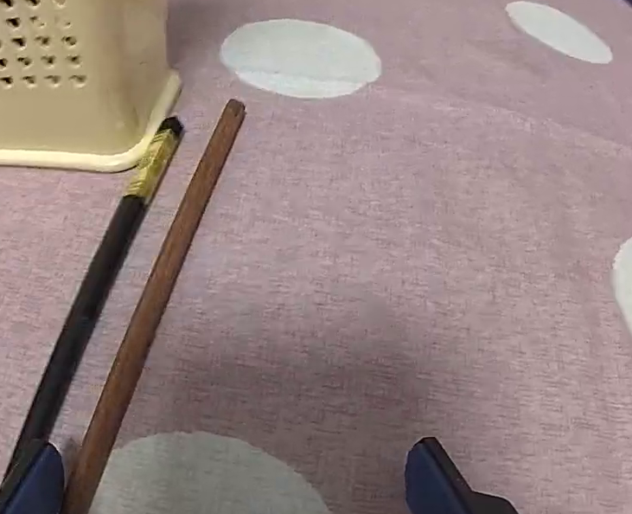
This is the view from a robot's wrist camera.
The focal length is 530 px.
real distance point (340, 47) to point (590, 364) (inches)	6.8
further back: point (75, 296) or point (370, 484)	point (75, 296)
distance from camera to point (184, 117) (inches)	7.7
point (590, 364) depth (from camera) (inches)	5.8
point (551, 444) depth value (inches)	5.2
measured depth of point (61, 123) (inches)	6.3
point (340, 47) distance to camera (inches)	9.3
